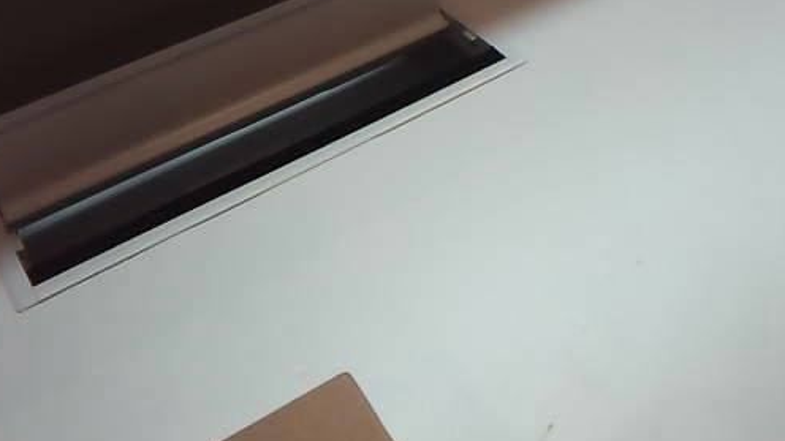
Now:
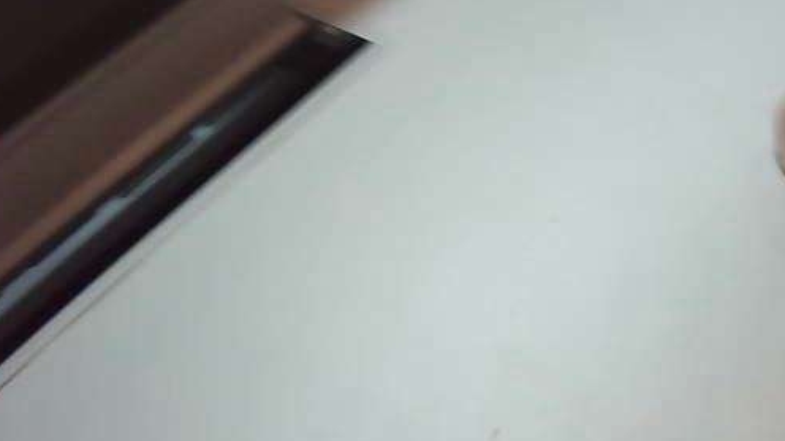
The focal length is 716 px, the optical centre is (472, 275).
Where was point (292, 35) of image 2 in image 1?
[432, 31]
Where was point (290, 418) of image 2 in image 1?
[371, 361]
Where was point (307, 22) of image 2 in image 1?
[450, 23]
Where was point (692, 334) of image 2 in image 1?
[740, 393]
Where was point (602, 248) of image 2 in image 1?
[677, 298]
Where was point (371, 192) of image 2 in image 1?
[482, 189]
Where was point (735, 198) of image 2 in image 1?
out of view
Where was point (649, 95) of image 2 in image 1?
[750, 179]
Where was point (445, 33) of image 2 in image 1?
[578, 71]
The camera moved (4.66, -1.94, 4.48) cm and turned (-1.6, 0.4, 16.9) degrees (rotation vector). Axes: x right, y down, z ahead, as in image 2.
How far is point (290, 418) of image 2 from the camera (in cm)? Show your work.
Match in image 1: (371, 361)
Lens distortion: small
With the camera's turn undone = (371, 361) rotated by (1.6, -0.4, -16.9) degrees = (393, 367)
Disparity in x = 393 − 290 = 103 px
Pixels from centre = 393 − 472 = -79 px
Depth = (focal length × move right − pixels from centre × move ahead) ÷ disparity = (716 × 4.66 − (-79) × 4.48) ÷ 103 = (3336.56 − (-353.92)) ÷ 103 = 3690.48 ÷ 103 = 35.8 cm
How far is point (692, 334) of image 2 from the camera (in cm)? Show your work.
Match in image 1: (740, 393)
Lens distortion: small
With the camera's turn undone = (740, 393) rotated by (1.6, -0.4, -16.9) degrees = (753, 291)
Disparity in x = 753 − 692 = 61 px
Pixels from centre = 753 − 472 = 281 px
Depth = (focal length × move right − pixels from centre × move ahead) ÷ disparity = (716 × 4.66 − 281 × 4.48) ÷ 61 = (3336.56 − 1258.88) ÷ 61 = 2077.68 ÷ 61 = 34.1 cm
